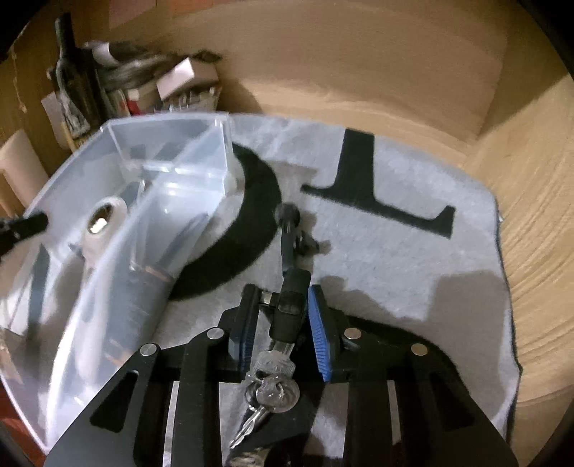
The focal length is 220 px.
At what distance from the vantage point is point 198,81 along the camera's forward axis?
0.25 m

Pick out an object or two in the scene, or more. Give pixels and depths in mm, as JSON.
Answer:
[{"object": "box", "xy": [108, 201], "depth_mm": 144}]

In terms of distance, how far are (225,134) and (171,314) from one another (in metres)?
0.14

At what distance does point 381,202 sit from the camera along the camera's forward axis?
0.20m

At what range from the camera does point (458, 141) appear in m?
0.24

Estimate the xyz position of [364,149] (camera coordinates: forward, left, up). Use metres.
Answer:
(0.246, -0.103, 0.109)

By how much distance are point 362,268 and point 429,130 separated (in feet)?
0.87

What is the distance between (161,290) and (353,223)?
0.531 feet

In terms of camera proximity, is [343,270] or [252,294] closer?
[252,294]

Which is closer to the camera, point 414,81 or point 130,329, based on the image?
point 130,329

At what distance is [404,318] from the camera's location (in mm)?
135

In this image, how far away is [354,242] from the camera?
17.4cm

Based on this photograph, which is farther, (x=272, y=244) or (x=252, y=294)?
(x=272, y=244)

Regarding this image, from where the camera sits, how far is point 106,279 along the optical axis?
0.08 m

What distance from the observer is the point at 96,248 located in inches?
4.90

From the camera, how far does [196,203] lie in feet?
0.64

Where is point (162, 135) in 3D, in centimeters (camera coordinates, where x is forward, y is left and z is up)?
(17.3, 11.4, 9.7)

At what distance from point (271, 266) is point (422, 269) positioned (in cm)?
12.6
